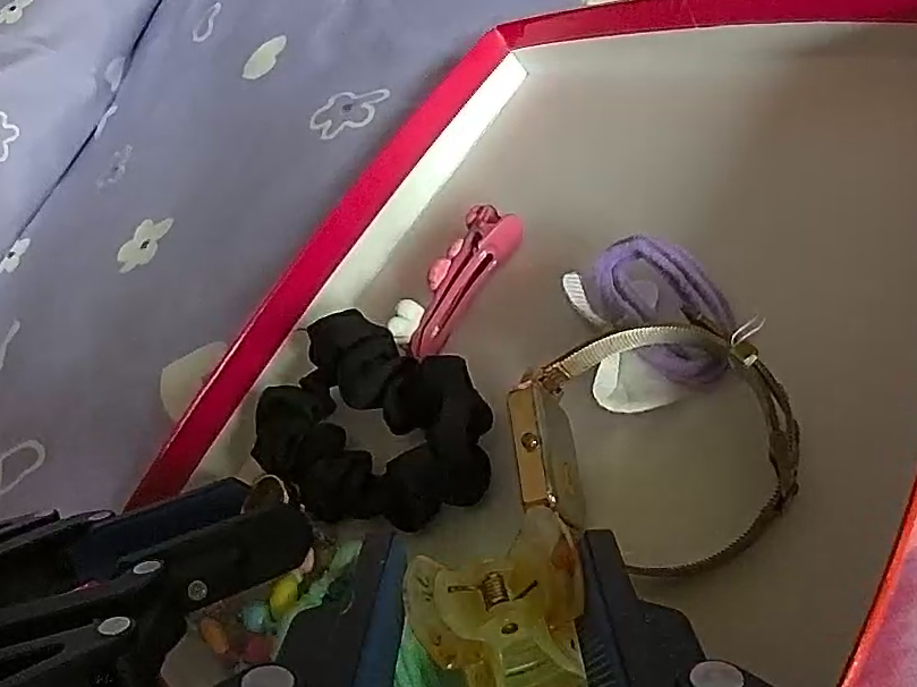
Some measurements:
Scanning the image like a line of Arabic text, which would you come to first, the purple scrunchie near [622, 295] or the black scrunchie near [357, 362]? Answer: The purple scrunchie.
Supposing the image were spun a quarter turn four times, would the black scrunchie near [357, 362] lie to the right or left of the purple scrunchie near [622, 295]? Answer: Left.
